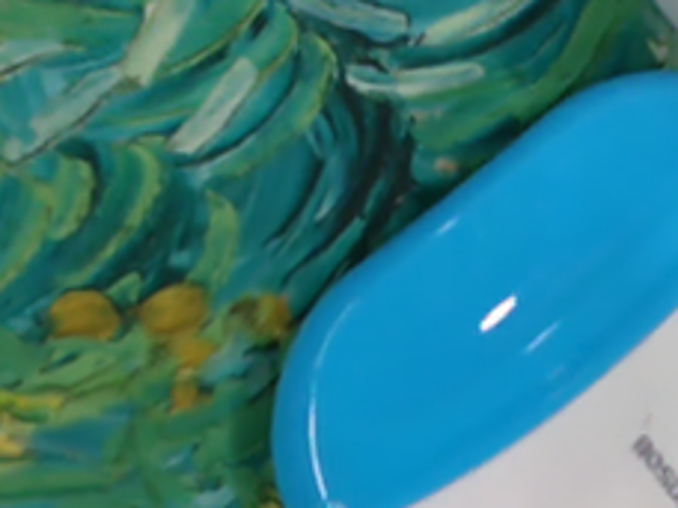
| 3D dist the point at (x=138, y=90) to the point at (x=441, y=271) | 3.3 inches |
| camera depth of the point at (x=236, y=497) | 12.8 inches |
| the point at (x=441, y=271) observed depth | 12.3 inches |
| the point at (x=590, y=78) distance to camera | 13.3 inches |
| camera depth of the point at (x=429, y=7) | 13.1 inches |
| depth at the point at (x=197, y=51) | 12.8 inches |
